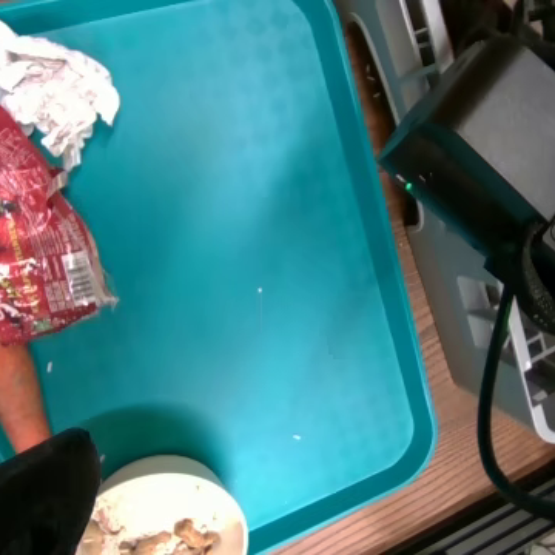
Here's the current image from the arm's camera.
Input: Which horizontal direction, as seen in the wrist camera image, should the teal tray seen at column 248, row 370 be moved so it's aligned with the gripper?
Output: Right.
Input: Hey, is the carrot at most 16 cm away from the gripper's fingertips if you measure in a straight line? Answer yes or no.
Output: No.
